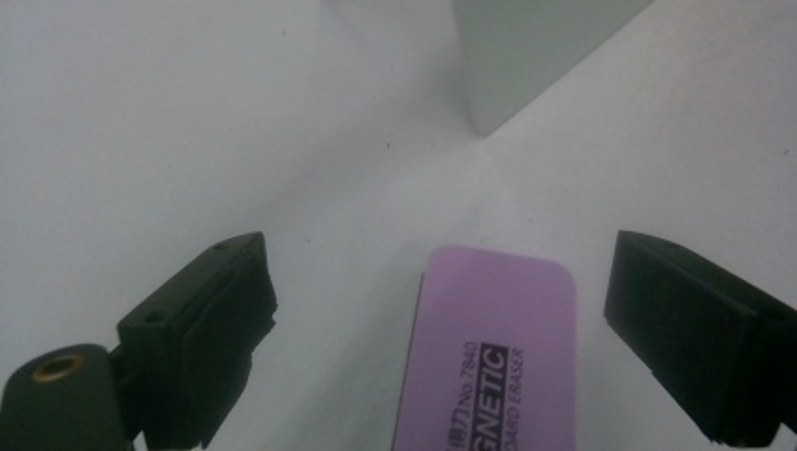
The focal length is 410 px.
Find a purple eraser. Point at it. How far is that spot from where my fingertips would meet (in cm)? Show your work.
Where the fingertips would meet: at (433, 252), depth ≈ 11.4 cm
Purple eraser: at (487, 397), depth ≈ 12.1 cm
Ahead = object depth - fingertip depth = 12.1 - 11.4 = 0.7 cm
Right of the fingertips ≈ 1.7 cm
Down from the fingertips ≈ 4.3 cm
Total distance = √(ahead² + right² + down²) = √(0.7² + 1.7² + 4.3²) = 4.7 cm
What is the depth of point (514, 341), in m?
0.13
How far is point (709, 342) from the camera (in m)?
0.07
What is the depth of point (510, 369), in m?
0.12
